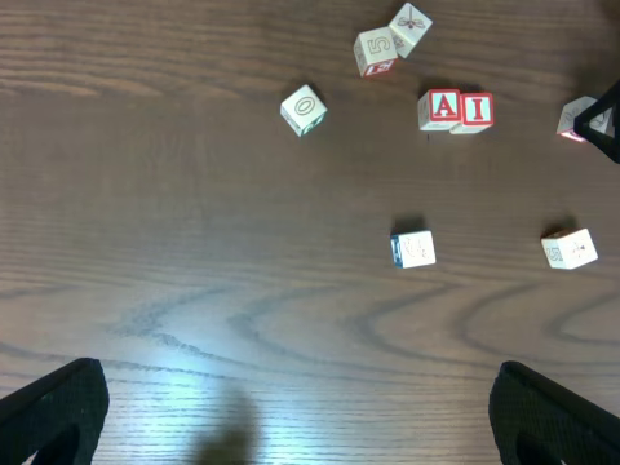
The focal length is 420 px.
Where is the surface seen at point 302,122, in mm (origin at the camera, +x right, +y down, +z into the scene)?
(-7, -98, 374)

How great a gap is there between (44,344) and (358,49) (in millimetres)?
401

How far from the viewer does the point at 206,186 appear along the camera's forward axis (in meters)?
0.395

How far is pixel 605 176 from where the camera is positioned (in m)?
0.430

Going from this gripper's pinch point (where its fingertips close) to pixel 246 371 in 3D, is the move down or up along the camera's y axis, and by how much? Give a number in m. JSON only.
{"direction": "down", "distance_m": 0.097}

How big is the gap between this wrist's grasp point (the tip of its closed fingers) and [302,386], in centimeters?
32.3

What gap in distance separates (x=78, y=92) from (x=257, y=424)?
357 mm

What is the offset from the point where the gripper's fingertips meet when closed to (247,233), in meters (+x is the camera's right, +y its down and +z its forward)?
(-0.055, -0.033, 0.302)

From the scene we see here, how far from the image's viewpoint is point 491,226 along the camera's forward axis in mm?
418

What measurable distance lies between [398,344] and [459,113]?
22.3 cm

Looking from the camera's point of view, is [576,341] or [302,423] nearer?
[302,423]

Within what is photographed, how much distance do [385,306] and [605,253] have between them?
0.230 meters

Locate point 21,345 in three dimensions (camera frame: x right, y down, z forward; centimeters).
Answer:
(-26.8, 10.5, 37.6)

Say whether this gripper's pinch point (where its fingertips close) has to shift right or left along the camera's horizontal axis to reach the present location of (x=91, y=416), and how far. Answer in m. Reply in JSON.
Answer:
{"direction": "left", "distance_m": 0.043}

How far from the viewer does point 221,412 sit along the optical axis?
0.390m

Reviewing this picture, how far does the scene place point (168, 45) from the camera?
1.297ft

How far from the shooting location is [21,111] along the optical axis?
0.381 m

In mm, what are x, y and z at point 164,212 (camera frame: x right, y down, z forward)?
(-137, -19, 391)

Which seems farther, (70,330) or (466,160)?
(466,160)

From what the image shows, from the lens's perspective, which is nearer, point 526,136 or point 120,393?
point 120,393

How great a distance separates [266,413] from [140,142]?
28.3 centimetres

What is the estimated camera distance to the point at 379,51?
1.252 ft

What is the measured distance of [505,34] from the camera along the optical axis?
0.425 metres

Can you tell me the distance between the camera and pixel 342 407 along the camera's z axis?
0.401 metres

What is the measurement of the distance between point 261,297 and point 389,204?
5.97 inches
